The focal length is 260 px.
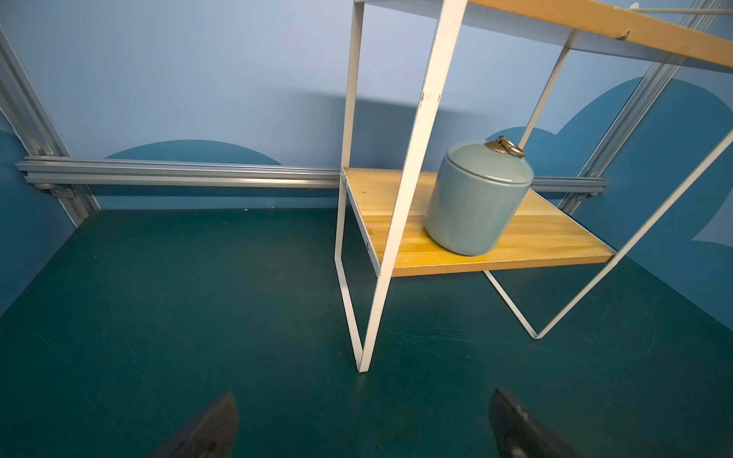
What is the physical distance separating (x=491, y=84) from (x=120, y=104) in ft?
2.19

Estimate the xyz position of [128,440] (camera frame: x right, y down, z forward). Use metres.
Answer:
(-0.217, 0.168, 0.236)

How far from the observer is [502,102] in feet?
1.85

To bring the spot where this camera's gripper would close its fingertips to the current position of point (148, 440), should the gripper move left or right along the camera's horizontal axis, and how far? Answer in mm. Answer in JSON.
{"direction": "left", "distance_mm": 200}

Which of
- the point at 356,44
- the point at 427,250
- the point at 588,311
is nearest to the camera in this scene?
the point at 427,250

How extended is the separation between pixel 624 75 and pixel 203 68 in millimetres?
876

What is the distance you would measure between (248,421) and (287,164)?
41.5 centimetres

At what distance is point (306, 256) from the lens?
0.44 metres

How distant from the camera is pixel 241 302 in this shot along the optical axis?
0.36m

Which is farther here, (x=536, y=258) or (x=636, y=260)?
(x=636, y=260)

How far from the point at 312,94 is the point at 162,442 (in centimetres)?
48.9

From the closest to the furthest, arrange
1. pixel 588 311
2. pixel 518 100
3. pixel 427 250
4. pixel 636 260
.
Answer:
pixel 427 250
pixel 588 311
pixel 518 100
pixel 636 260

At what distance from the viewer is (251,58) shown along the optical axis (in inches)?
15.95

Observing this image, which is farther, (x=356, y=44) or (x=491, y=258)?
(x=356, y=44)

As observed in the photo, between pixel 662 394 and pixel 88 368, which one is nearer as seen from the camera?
pixel 88 368

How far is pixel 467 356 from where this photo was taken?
34.7 centimetres

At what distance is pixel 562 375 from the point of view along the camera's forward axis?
34.6cm

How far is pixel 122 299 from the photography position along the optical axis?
337 mm

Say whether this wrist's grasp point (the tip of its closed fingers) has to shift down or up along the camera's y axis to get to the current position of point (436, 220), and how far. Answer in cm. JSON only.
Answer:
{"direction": "up", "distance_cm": 7.3}

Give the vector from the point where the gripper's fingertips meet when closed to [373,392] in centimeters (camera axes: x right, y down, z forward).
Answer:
(1.4, 10.7, 20.2)

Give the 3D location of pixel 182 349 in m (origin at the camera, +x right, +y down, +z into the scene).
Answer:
(-0.211, 0.113, 0.301)

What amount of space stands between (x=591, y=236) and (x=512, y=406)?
1.059 ft

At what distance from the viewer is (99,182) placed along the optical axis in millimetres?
401

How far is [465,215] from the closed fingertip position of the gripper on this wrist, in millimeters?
166

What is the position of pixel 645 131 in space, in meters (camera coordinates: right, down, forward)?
(0.669, -0.256, 0.605)

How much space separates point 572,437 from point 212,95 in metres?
0.67

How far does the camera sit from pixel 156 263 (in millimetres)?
386
